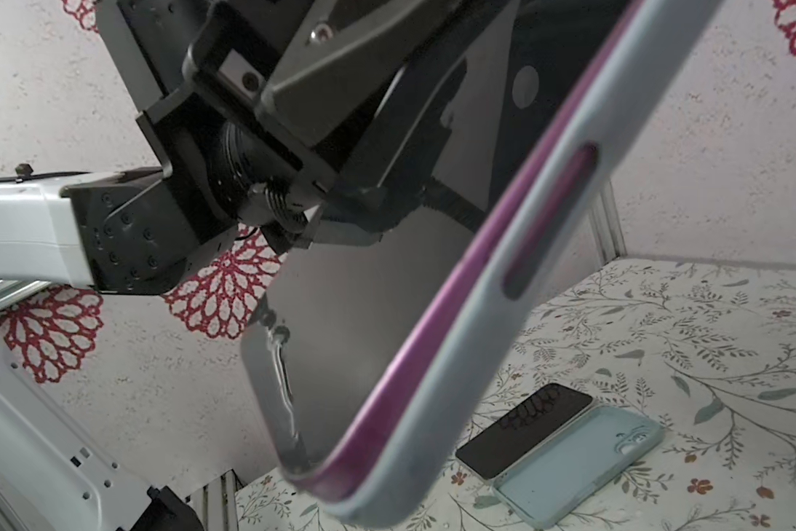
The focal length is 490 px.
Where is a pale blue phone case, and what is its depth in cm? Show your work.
Location: (610, 436)
Edge pixels: (515, 510), (639, 414)
Span in pixels = √((639 − 515)² + (510 − 414)²) = 157 px
True span ≈ 15.4 cm
Distance from the camera = focal length × true span ÷ span in pixels = 490 × 15.4 ÷ 157 = 48.1 cm
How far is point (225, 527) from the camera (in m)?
0.636
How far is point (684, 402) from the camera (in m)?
0.467
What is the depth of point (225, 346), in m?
0.731
